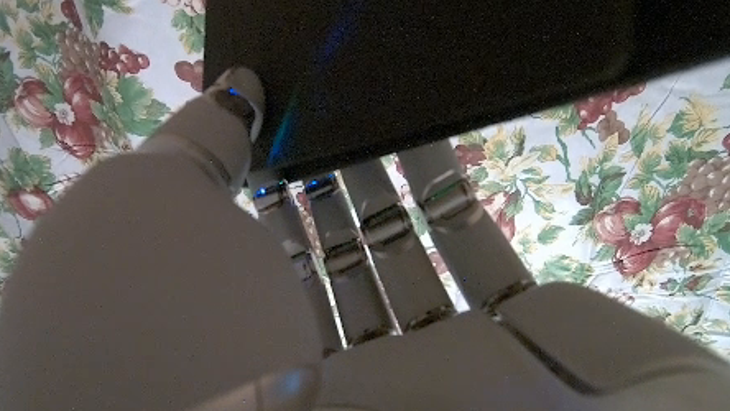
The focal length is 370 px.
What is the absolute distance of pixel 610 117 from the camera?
53.3 cm

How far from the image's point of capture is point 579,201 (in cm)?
57.5

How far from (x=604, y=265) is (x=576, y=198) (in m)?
0.126

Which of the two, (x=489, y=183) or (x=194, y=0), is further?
(x=489, y=183)

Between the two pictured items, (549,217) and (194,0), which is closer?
(194,0)

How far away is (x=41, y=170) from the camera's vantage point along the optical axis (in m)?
0.570

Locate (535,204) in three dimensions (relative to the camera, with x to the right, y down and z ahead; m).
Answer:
(0.245, 0.002, 0.575)

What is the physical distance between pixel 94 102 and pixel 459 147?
56.3 centimetres

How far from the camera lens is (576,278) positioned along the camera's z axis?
2.065 ft

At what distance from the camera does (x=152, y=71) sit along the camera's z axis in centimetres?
51.0

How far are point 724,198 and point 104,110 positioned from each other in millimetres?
909

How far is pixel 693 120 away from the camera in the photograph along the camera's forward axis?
0.533m

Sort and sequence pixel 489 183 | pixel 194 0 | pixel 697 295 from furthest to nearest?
pixel 697 295, pixel 489 183, pixel 194 0

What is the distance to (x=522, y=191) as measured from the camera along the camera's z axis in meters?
0.567

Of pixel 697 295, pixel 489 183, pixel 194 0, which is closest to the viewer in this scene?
pixel 194 0

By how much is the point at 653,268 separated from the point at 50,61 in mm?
973

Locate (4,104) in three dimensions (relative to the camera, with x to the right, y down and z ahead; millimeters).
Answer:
(-572, -149, 528)

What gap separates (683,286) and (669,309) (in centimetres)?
4.3

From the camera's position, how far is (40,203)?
59.0cm

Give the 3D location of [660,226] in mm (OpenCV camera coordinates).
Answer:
(423, 31, 590)

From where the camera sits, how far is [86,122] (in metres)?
0.559

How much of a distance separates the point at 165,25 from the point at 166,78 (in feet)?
0.208

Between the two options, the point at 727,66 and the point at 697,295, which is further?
the point at 697,295
